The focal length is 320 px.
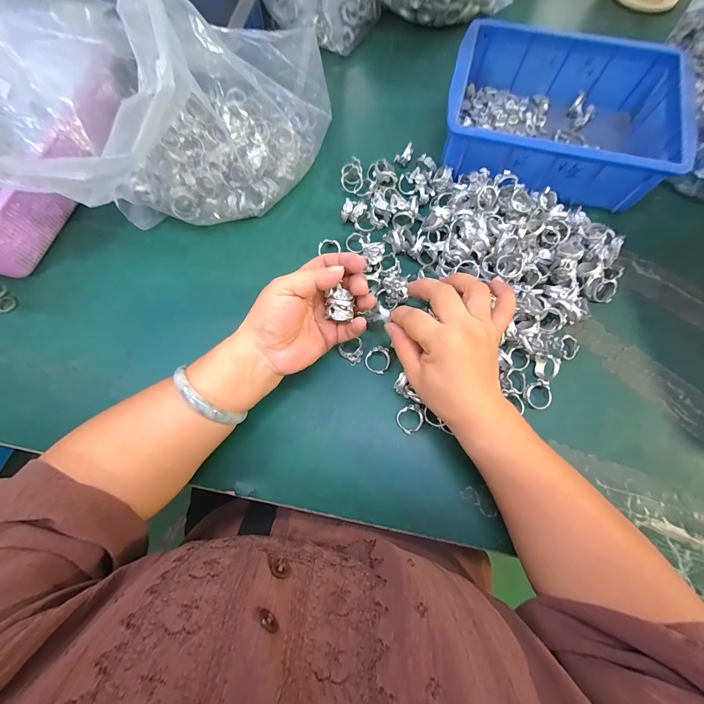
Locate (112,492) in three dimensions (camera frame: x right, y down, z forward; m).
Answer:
(-0.175, 0.102, 0.232)

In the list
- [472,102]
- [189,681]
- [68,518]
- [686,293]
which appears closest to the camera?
[189,681]

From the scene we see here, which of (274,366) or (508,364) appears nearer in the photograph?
(274,366)

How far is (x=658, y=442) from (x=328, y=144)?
49.2cm

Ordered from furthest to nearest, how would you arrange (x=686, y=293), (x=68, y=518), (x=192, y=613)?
(x=686, y=293)
(x=68, y=518)
(x=192, y=613)

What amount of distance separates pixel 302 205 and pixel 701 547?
1.692ft

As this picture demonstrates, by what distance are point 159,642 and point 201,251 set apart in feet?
1.133

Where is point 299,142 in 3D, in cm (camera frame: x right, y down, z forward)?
(-6.4, -25.1, 38.2)

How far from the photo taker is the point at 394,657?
169mm

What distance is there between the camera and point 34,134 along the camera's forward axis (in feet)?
0.969

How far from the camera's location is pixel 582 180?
347mm

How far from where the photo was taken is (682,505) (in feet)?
0.947

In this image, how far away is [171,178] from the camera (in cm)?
33.2

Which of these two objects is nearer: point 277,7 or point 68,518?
point 68,518

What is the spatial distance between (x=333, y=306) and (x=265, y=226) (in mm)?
174

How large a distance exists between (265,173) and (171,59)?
6.03 inches

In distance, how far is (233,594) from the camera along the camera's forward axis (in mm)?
180

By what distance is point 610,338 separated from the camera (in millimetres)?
334

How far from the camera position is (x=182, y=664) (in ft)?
0.492

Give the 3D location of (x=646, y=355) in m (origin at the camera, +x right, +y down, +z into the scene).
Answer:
(0.300, 0.003, 0.324)

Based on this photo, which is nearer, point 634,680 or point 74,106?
point 634,680

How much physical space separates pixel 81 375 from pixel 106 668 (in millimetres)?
267

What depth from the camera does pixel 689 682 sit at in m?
0.179
